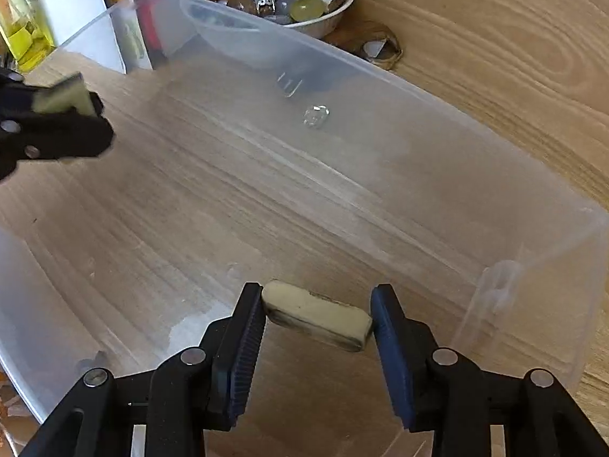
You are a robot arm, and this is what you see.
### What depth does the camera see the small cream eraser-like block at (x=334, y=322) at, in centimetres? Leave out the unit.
10.5

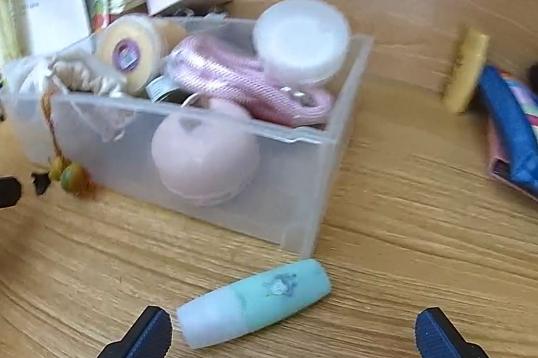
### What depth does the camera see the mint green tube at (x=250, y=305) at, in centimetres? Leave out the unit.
13.2

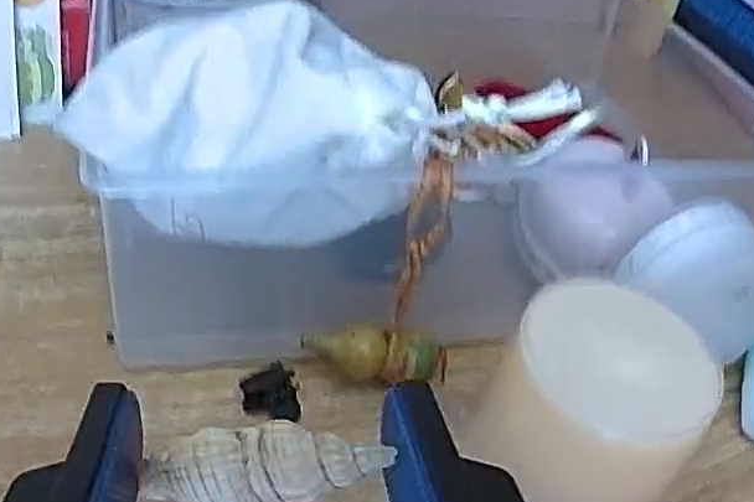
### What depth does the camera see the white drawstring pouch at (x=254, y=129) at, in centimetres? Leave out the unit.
18.8

